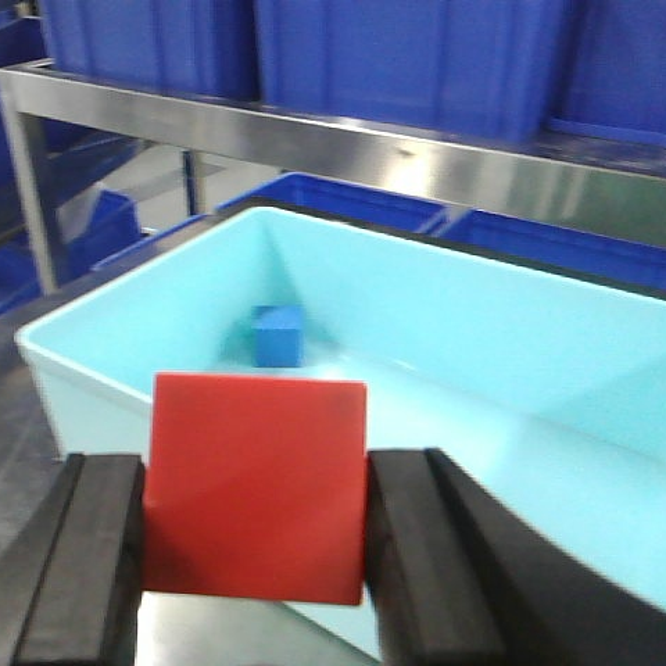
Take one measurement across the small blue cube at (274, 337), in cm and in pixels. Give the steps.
True span ≈ 3.7 cm
Opposite edges: (251, 337), (303, 337)
Apparent span = 303 - 251 = 52 px
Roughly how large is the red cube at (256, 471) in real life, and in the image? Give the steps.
True span ≈ 3.5 cm
Opposite edges: (249, 598), (262, 376)
Apparent span = √((262 - 249)² + (598 - 376)²) = 222 px
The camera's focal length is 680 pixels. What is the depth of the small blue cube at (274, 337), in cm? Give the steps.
Distance = focal length × true span / apparent span = 680 × 3.7 / 52 = 48.4 cm
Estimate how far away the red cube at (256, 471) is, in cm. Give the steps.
Distance = focal length × true span / apparent span = 680 × 3.5 / 222 = 10.7 cm
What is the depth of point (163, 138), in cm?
87.7
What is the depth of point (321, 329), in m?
0.533
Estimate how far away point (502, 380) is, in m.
0.461
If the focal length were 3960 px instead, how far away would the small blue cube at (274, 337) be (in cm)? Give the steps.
Distance = focal length × true span / apparent span = 3960 × 3.7 / 52 = 281.8 cm
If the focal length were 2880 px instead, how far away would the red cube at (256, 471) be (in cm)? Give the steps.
Distance = focal length × true span / apparent span = 2880 × 3.5 / 222 = 45.4 cm
